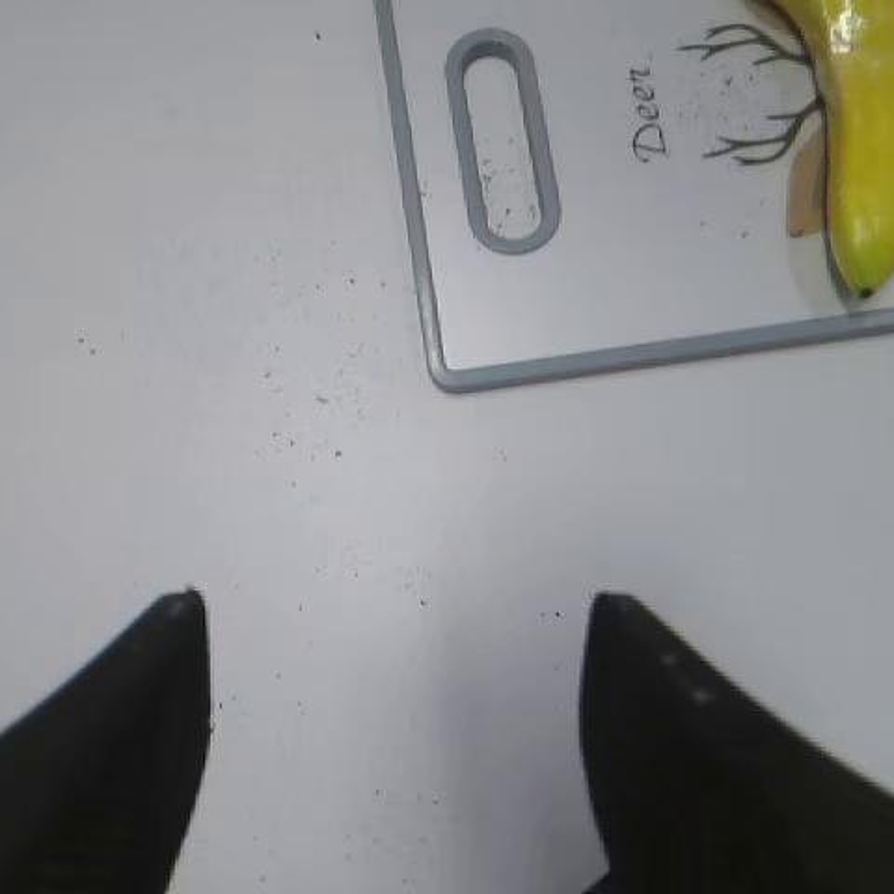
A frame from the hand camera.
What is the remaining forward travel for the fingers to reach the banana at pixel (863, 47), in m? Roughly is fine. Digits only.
0.30
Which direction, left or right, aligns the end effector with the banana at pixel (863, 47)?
right
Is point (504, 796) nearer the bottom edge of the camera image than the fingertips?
yes
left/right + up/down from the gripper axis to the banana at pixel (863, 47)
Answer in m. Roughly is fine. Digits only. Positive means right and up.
(0.19, 0.08)
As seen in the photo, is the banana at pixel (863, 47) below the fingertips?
no
